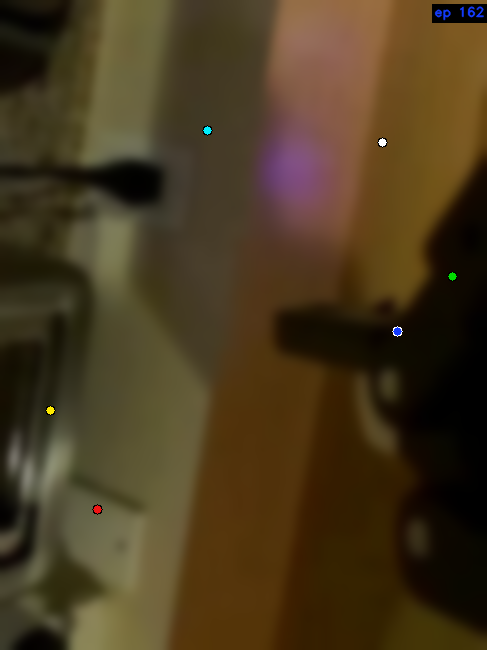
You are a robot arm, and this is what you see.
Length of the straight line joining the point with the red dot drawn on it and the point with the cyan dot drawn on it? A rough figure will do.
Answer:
around 0.33 m
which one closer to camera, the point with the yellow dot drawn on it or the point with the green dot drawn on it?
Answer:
the point with the green dot drawn on it
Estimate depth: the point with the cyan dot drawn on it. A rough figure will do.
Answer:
around 0.67 m
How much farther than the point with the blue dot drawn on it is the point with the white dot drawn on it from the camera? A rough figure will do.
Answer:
around 0.15 m
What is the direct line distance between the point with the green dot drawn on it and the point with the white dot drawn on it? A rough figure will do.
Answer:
around 0.18 m
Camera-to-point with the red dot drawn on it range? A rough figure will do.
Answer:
around 0.74 m
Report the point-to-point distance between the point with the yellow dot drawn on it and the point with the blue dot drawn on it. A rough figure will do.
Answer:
around 0.56 m
